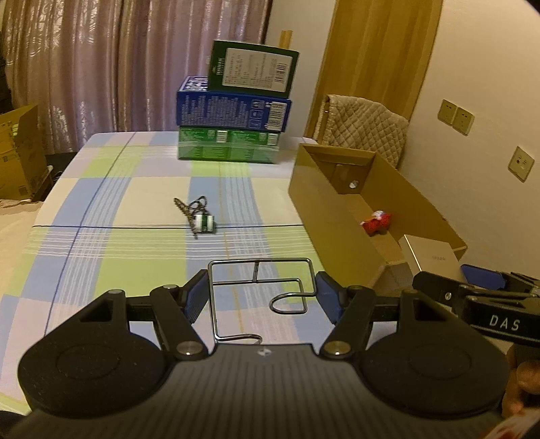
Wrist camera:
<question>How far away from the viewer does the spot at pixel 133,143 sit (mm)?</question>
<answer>664 millimeters</answer>
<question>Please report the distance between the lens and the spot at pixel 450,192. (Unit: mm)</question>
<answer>791 millimeters</answer>
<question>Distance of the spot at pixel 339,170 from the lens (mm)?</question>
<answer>573 millimeters</answer>
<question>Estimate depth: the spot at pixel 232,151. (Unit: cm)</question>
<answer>64.1 centimeters</answer>
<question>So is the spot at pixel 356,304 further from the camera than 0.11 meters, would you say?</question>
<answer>no</answer>
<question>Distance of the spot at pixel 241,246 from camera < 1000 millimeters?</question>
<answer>yes</answer>
